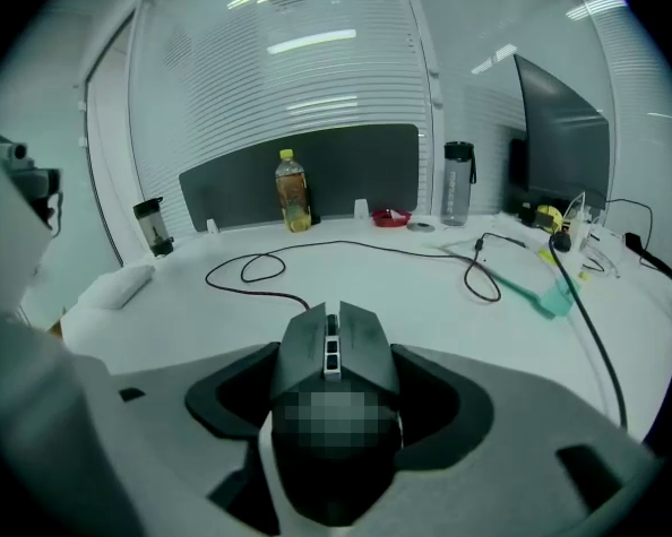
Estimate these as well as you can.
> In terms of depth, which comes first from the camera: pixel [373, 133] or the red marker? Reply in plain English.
There isn't a red marker in this view.
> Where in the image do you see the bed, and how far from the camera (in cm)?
I can't see the bed here.
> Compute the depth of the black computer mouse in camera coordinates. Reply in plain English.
Seen from the camera, the black computer mouse lies at a depth of 8.3 centimeters.
